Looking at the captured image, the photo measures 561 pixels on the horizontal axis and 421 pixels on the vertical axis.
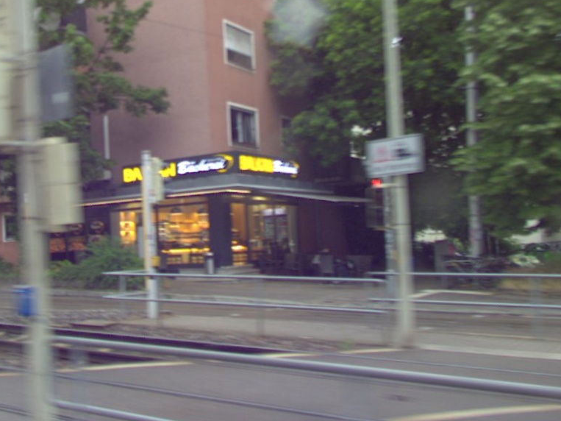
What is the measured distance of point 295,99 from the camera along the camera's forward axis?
30.4 m

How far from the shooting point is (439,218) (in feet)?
96.4

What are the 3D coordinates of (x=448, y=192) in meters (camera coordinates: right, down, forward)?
(5.82, -0.59, 28.28)

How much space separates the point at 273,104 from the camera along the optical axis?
1132 inches

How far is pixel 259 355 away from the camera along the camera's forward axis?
1010 cm

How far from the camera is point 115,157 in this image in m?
26.1

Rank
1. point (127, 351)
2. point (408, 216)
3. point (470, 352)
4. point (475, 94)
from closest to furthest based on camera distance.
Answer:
point (470, 352)
point (127, 351)
point (475, 94)
point (408, 216)

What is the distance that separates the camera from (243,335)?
11801mm

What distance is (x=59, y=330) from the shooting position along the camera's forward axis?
40.4 ft

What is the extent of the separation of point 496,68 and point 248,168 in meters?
7.41

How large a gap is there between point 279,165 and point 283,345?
576 inches

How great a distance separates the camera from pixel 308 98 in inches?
1164

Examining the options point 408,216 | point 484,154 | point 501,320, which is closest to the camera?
point 501,320

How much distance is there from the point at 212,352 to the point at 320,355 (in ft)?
5.81

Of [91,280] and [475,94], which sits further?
[475,94]

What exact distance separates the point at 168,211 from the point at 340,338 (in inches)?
743

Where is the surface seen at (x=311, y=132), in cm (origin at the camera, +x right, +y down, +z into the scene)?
(103, -279, 2822)

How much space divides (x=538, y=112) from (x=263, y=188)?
28.7ft

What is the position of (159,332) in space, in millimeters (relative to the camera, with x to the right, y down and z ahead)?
(-2035, 2005, 12216)

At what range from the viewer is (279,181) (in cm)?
2515

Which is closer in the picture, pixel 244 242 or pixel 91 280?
pixel 91 280

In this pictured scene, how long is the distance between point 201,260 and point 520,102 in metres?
13.3

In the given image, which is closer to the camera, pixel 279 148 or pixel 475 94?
pixel 475 94
